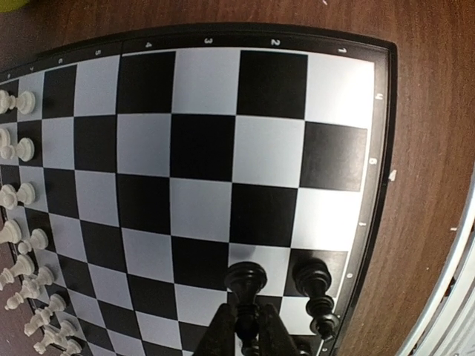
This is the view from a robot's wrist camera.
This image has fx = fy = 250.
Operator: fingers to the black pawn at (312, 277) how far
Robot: 1.6 inches.
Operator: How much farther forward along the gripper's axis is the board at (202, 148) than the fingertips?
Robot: 2.0 inches.
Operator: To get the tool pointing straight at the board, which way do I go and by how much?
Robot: 0.8 inches left; 2.1 inches up.
